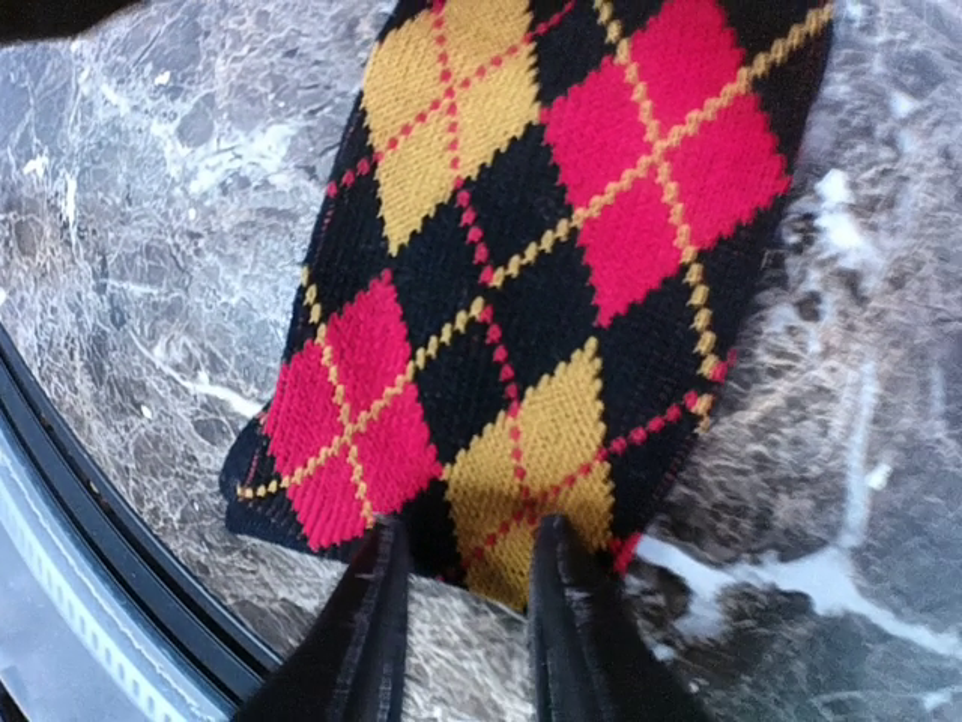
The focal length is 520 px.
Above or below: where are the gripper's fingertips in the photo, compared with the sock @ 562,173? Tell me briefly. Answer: The gripper's fingertips appear below the sock @ 562,173 in the photo.
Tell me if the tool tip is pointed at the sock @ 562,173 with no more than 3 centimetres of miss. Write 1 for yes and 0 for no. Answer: 0
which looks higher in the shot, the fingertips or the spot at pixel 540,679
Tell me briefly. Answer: The fingertips are higher in the shot.
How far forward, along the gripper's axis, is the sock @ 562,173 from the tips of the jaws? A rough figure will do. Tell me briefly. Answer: Roughly 3 centimetres.
